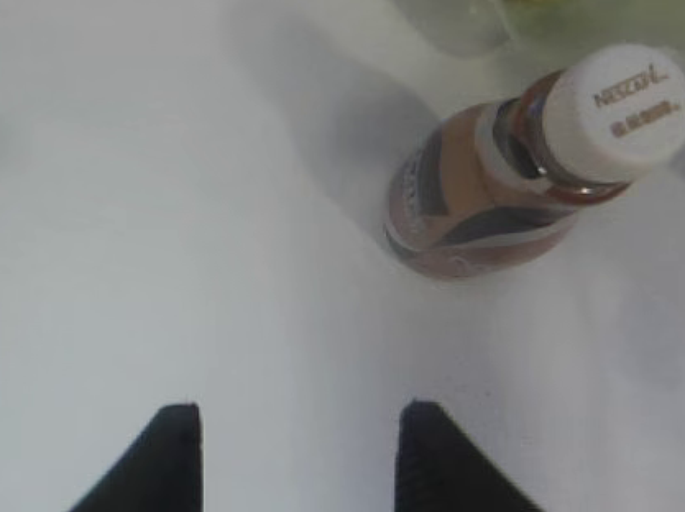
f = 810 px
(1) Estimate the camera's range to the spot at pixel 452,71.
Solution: Looks like 375mm.
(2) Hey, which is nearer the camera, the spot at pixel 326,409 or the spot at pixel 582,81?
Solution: The spot at pixel 582,81 is nearer the lens.
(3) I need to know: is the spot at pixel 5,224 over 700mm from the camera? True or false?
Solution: false
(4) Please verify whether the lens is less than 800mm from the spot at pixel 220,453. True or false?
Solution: true
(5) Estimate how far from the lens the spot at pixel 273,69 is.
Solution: 361mm, roughly.
